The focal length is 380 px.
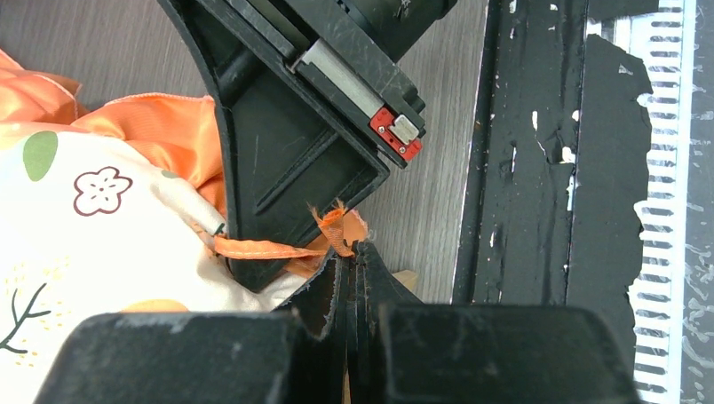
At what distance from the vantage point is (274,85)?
0.13 meters

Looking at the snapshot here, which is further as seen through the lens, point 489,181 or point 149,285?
point 489,181

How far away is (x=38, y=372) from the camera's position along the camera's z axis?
0.12 meters

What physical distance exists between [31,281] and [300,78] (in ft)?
0.39

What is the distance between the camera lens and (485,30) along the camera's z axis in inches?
11.60

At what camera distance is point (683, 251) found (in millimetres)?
240

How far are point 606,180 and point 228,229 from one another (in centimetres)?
24.6

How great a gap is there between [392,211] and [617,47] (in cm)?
19.8

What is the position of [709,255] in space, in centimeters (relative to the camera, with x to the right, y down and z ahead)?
(22.3, 3.4, 23.7)

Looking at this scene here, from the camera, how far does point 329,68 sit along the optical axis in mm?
116

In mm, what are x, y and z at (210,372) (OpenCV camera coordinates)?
(-12, 14, 31)

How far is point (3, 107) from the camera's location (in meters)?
0.22

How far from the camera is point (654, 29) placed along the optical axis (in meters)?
0.26

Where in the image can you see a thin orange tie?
[328,228]

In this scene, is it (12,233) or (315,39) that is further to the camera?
(12,233)

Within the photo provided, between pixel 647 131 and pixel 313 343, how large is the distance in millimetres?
300

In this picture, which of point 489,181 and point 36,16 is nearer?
point 489,181

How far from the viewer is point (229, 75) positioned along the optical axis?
0.12m
